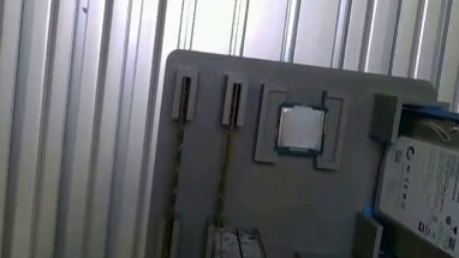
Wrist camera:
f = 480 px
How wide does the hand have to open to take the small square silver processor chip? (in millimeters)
32 mm.

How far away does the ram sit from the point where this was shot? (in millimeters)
357 mm.

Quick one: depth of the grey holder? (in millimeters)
365 mm.

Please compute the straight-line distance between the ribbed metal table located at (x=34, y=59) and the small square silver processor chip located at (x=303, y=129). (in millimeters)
207 mm.

